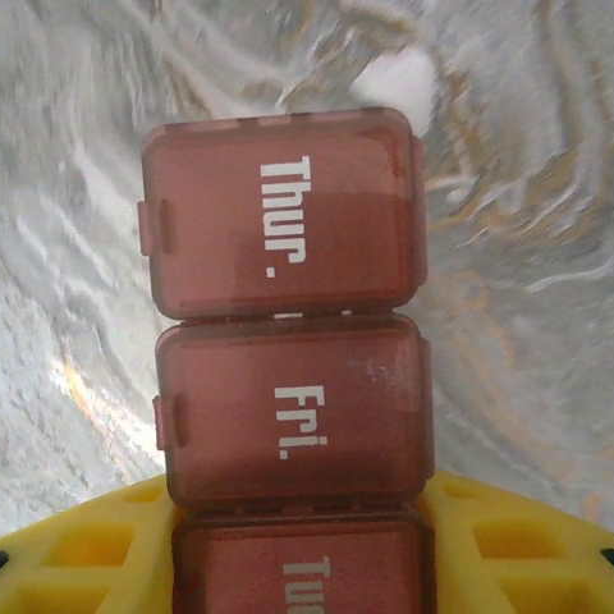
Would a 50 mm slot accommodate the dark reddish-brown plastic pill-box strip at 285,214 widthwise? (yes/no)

yes

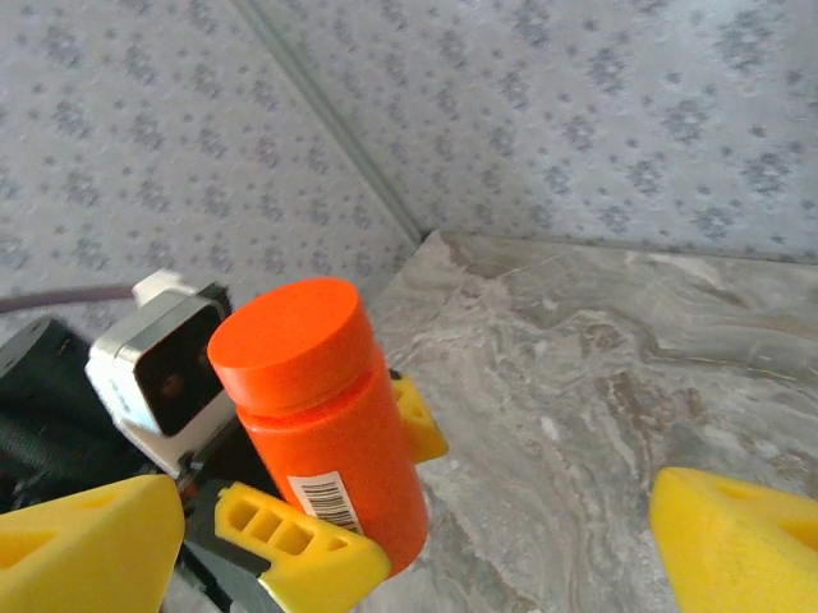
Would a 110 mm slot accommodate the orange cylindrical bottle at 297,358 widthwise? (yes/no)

yes

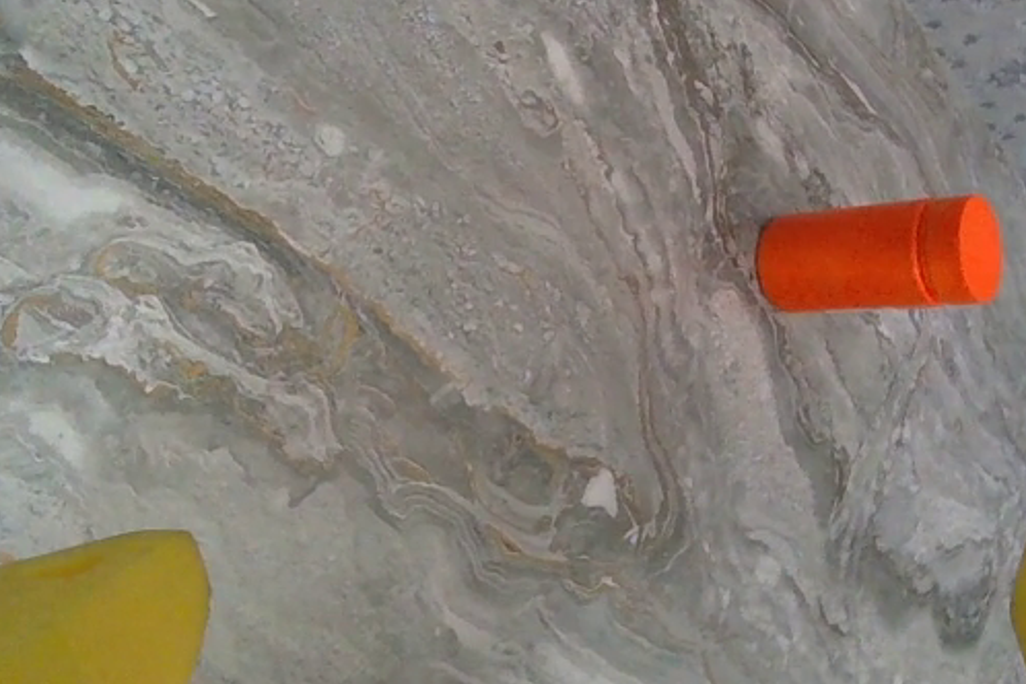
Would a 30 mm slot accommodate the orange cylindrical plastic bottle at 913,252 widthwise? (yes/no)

no

